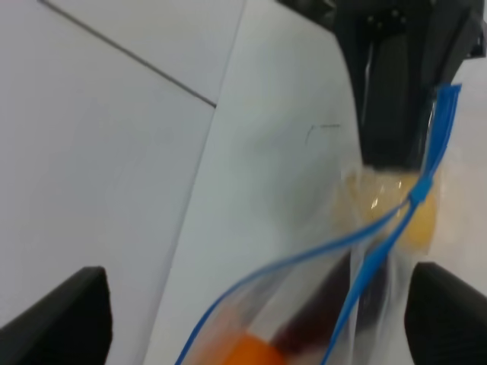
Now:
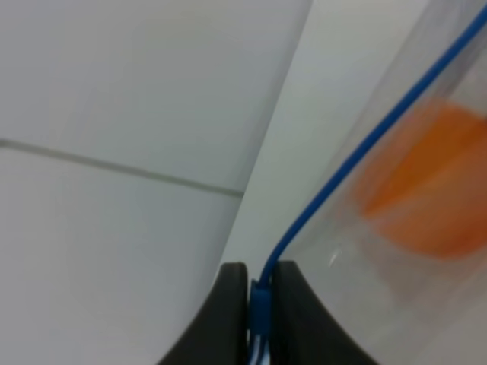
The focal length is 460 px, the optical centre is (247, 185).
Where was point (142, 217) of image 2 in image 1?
out of view
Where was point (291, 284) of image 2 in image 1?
on the gripper
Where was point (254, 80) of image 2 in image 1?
out of view
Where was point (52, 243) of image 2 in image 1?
out of view
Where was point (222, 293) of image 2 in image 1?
on the gripper
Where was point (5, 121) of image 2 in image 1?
out of view
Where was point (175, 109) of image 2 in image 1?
out of view
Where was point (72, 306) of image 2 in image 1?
out of view
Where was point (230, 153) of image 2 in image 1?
out of view
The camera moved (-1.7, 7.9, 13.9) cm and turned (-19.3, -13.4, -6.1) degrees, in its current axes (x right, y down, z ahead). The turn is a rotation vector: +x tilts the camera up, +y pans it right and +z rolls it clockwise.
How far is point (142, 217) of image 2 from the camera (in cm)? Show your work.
In image 1: out of view, so can't triangulate
Depth by eye ≈ 32.1 cm
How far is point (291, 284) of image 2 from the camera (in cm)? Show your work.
In image 1: it moves with the camera, so can't triangulate
Depth by eye ≈ 10.6 cm
